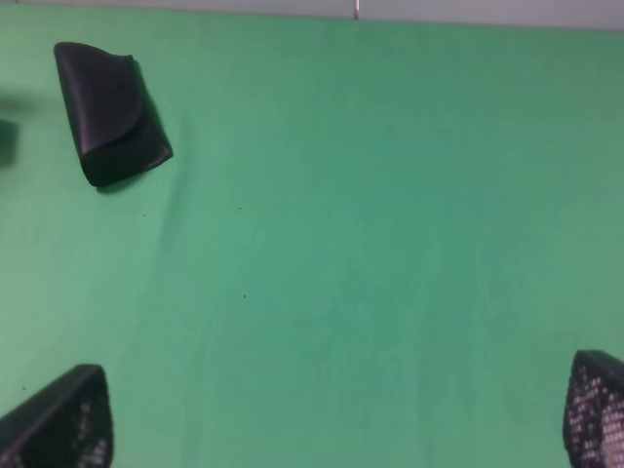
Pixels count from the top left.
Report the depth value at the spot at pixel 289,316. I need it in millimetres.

422

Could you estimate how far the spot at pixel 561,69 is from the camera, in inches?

23.0

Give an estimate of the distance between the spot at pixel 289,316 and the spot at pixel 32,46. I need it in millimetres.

421

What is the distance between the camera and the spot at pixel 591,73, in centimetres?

57.9

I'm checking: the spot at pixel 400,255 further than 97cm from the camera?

no

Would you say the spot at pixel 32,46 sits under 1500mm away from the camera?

yes

